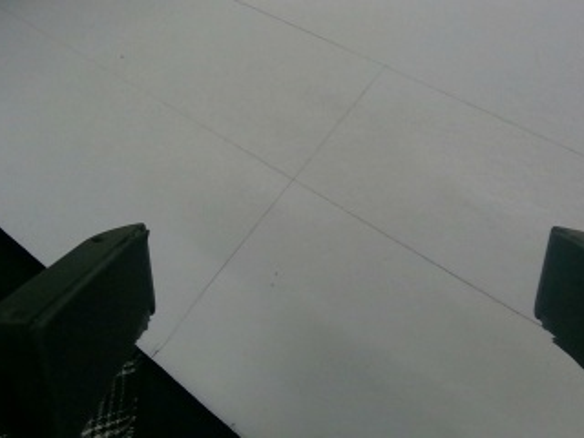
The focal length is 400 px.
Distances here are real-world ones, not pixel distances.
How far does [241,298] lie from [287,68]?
142mm

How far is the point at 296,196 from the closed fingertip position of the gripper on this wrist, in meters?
0.10

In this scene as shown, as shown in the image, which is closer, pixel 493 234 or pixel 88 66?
pixel 493 234

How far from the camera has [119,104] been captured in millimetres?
245

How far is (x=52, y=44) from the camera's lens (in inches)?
10.73

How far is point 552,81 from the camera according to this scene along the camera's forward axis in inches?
8.57

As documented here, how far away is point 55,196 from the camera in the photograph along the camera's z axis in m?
0.22

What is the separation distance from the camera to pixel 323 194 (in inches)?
8.10

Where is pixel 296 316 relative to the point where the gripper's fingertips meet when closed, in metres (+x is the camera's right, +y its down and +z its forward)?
(-0.011, 0.039, 0.071)

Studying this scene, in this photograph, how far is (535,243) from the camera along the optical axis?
18.3cm

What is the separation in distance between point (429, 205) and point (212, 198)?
11.2 centimetres

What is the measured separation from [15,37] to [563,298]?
34.8 centimetres

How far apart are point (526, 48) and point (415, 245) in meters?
0.14

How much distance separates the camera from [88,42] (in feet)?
0.88

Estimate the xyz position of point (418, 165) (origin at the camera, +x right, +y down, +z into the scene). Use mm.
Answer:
(67, -28, 206)

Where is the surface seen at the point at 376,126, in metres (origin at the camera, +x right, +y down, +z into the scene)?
(0.047, -0.051, 0.218)

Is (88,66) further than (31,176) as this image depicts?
Yes

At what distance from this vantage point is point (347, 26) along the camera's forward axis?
0.25m

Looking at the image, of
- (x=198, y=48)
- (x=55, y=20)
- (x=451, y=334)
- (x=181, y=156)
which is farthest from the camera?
(x=55, y=20)

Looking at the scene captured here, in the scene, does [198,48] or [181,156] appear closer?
[181,156]

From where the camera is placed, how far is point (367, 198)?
20.2 centimetres

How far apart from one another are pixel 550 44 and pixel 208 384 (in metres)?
0.26

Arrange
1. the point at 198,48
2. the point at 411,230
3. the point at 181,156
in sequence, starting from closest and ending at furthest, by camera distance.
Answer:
the point at 411,230
the point at 181,156
the point at 198,48

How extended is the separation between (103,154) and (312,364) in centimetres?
16.5

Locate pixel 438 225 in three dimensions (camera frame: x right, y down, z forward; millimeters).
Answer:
(72, 3, 192)

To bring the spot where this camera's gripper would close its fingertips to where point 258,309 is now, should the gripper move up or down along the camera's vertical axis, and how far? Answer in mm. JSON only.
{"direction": "down", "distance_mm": 36}

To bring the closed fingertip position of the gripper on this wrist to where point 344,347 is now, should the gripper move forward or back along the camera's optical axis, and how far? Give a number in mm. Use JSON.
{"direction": "forward", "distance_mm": 63}
